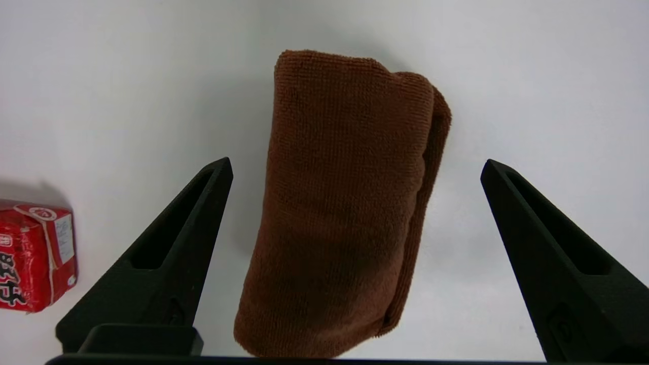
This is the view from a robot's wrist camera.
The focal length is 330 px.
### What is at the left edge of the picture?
A small red package

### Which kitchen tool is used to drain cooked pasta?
A colander

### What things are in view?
A folded brown cloth, a red package, black gripper fingers, a white surface

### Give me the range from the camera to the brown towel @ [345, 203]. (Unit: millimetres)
The scene depth at the brown towel @ [345, 203] is 120 mm.

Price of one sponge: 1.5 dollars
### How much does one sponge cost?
1.5 dollars

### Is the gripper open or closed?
The gripper is open.

